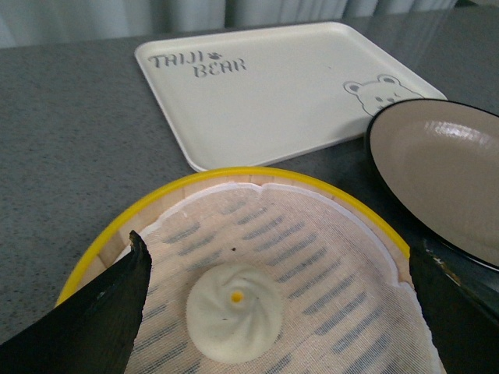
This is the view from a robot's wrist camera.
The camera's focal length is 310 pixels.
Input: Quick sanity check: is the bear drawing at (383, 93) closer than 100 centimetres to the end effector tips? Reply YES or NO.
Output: YES
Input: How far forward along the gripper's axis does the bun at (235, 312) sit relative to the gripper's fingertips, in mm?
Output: 39 millimetres
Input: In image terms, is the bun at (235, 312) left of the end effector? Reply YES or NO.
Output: YES
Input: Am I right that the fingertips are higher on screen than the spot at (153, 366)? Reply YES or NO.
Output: YES
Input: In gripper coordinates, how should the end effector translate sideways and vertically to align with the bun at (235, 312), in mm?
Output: 17 millimetres left, 75 millimetres down
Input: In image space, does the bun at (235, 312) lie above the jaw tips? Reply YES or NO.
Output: NO
